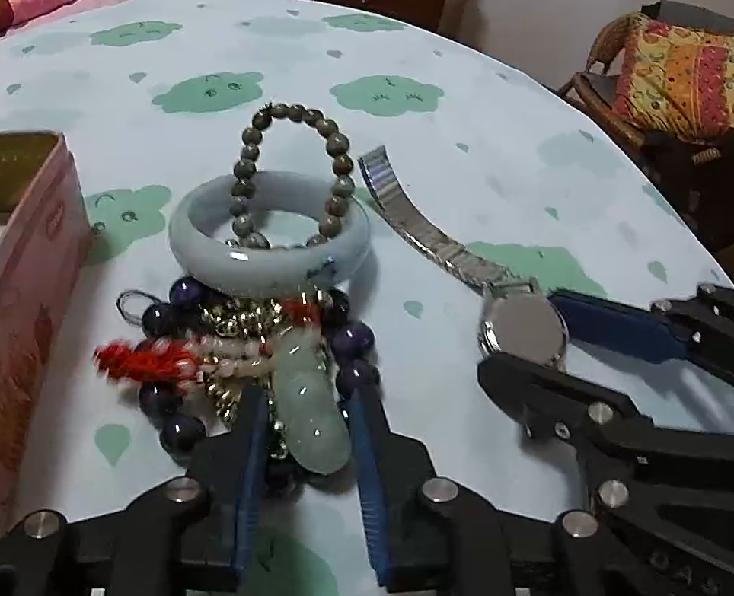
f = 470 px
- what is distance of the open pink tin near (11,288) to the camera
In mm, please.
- Looking through the camera, the open pink tin near (11,288) is about 102 mm away.
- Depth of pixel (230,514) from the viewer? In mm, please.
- The camera's distance to pixel (230,514) comes out to 72 mm.
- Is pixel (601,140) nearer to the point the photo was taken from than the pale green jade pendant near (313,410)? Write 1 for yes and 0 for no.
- 0
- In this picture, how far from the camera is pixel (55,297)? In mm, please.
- The depth at pixel (55,297) is 132 mm.
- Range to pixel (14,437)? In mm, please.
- The camera sees pixel (14,437) at a depth of 101 mm.
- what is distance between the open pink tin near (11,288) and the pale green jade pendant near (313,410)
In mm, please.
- Between the open pink tin near (11,288) and the pale green jade pendant near (313,410), the distance is 91 mm.
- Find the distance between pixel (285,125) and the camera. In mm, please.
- Pixel (285,125) has a depth from the camera of 230 mm.
